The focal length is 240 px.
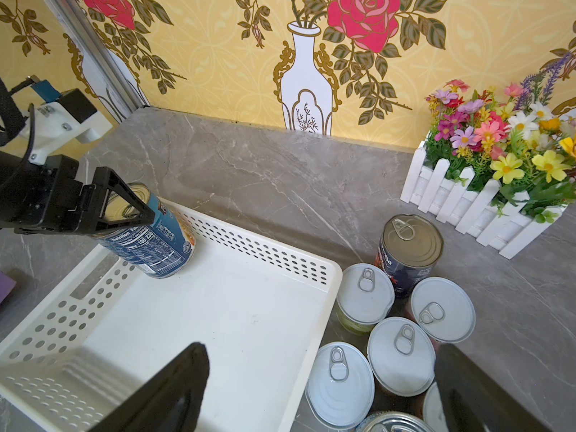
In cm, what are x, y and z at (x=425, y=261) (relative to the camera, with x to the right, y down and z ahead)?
(16.2, 5.0, 26.8)

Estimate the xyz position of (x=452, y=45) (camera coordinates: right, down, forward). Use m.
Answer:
(0.285, -0.275, 0.390)

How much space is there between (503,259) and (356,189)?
0.889 feet

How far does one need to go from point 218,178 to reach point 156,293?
24.2cm

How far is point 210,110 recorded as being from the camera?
2.292 ft

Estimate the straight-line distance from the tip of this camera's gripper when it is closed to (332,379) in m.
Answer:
0.197

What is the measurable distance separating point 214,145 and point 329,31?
340 millimetres

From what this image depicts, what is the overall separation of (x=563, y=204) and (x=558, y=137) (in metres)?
0.082

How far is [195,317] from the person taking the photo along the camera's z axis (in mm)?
382

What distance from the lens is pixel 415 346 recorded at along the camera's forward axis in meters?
0.260

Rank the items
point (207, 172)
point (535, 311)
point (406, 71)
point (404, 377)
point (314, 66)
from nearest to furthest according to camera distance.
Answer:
point (404, 377)
point (535, 311)
point (406, 71)
point (314, 66)
point (207, 172)

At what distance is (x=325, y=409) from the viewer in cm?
23.9

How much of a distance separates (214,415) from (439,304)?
1.000 ft

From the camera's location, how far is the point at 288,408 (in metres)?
0.230

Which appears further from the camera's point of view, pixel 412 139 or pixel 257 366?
pixel 412 139

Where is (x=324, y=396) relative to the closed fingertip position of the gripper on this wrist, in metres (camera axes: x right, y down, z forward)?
(0.026, 0.122, 0.152)

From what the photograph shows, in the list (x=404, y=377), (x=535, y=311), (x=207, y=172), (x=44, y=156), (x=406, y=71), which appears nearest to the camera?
(x=404, y=377)

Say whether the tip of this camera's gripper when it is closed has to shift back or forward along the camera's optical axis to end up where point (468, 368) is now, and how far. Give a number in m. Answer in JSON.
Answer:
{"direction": "back", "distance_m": 0.024}

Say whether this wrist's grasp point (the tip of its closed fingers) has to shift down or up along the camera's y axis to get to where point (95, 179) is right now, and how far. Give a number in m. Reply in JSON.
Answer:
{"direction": "up", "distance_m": 0.086}

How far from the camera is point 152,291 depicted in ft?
1.364

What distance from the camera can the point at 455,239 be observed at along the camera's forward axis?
0.390m

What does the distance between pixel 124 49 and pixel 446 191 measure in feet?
2.630

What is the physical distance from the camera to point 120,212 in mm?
325

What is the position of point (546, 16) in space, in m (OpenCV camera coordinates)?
(0.386, -0.280, 0.320)

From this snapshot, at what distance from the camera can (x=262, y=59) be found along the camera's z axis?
0.541 meters

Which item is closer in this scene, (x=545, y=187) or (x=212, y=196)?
(x=545, y=187)

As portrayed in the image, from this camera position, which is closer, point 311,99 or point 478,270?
point 478,270
